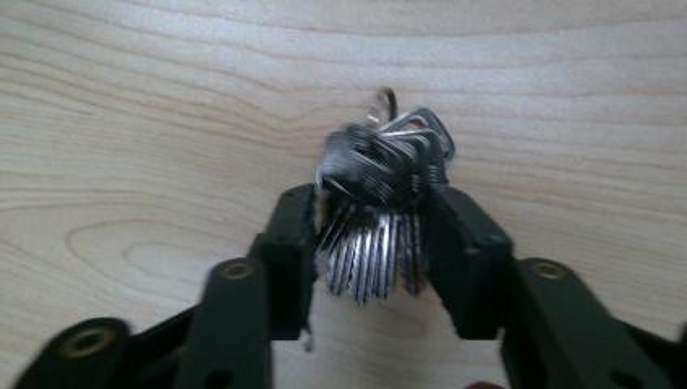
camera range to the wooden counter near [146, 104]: 11.2cm
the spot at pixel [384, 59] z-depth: 10.5cm
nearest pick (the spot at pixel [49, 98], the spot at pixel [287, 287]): the spot at pixel [287, 287]
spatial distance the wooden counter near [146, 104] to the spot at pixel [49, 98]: 3.3cm
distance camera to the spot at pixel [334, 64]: 10.6cm
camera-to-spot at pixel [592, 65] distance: 10.2cm
